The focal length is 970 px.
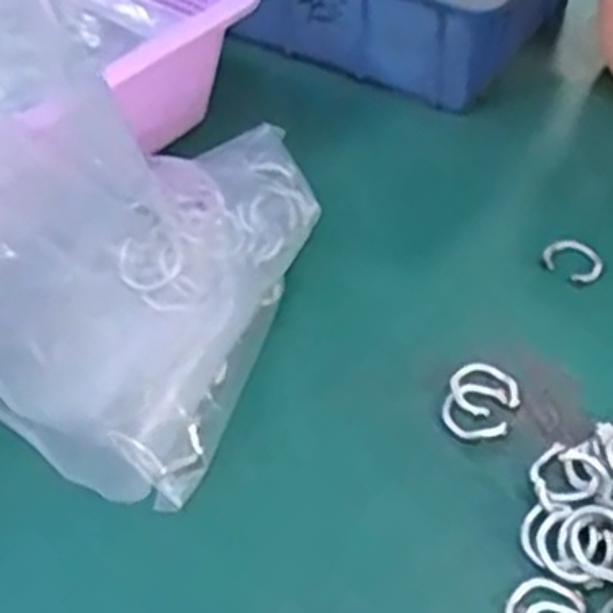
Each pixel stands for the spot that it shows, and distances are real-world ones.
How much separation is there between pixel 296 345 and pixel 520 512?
111 millimetres

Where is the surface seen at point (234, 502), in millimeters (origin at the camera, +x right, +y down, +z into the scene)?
(-25, 68, 348)

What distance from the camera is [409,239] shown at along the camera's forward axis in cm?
44.3

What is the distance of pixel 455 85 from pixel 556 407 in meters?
0.201

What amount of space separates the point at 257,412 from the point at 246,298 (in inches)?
1.79

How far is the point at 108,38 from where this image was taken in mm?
453

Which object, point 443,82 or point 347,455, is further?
point 443,82

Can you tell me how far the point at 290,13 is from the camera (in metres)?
0.529

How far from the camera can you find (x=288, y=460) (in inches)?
14.13

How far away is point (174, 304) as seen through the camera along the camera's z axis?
363mm

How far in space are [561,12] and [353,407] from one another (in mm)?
333

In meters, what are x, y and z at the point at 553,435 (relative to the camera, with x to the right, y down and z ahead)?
(0.092, 0.048, 0.362)

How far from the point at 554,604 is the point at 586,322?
13.1 centimetres

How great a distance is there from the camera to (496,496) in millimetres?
345

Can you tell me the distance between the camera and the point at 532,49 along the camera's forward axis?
55.1 centimetres

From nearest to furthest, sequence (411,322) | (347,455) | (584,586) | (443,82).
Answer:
(584,586), (347,455), (411,322), (443,82)

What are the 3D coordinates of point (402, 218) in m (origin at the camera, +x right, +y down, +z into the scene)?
(0.045, -0.042, 0.453)

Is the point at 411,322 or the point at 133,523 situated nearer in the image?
the point at 133,523

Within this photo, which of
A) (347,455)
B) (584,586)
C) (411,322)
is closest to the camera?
(584,586)

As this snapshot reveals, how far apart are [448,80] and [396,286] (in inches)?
5.39

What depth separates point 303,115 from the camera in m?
0.502

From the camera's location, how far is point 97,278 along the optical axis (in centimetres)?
35.0
